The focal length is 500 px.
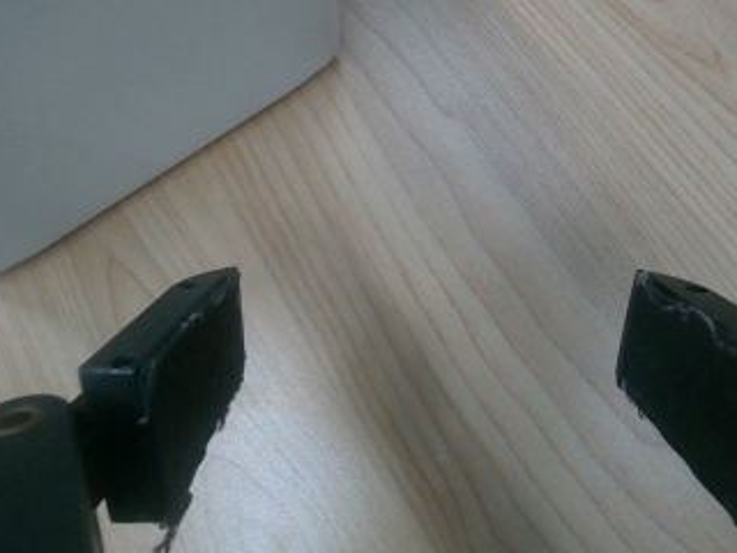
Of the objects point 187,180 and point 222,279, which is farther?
point 187,180

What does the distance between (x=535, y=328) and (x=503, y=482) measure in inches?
1.95

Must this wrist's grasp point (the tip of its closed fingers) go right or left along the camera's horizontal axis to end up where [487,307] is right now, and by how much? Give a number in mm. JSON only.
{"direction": "right", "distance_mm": 28}

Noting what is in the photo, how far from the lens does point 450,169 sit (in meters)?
0.176

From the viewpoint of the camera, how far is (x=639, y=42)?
18.3 cm

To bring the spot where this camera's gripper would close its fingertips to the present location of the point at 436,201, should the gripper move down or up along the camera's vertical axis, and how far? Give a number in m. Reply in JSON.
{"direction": "up", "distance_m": 0.032}

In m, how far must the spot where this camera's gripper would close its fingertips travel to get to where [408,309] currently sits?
0.054

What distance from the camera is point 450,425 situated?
158 mm

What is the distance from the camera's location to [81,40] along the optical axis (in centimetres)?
11.4

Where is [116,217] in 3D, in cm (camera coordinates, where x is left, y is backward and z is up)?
(8.9, -17.9, 2.1)

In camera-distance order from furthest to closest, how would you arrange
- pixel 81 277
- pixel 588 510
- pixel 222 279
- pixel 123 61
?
1. pixel 81 277
2. pixel 588 510
3. pixel 123 61
4. pixel 222 279

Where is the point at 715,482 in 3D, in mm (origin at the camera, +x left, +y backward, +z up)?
(-52, -73, -31)

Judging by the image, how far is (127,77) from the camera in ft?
0.429

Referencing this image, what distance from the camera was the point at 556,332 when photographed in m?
0.162

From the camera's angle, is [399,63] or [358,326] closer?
[358,326]

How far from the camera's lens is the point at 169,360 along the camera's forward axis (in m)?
0.071

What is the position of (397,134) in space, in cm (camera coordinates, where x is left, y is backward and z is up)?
(-1.1, -18.0, 5.1)

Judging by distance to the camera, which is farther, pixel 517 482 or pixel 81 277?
pixel 81 277

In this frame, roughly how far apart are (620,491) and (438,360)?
0.223ft

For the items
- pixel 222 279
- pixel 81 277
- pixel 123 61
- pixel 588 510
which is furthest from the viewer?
pixel 81 277

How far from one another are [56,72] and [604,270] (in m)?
0.165

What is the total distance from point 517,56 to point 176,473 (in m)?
0.178

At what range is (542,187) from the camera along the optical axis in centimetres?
17.3

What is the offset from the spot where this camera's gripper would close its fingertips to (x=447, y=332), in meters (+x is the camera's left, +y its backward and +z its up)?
(-0.014, -0.052, -0.012)

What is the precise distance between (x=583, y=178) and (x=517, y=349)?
0.065 meters

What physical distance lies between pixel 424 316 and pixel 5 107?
12.5cm

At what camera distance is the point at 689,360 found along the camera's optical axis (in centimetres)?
7.7
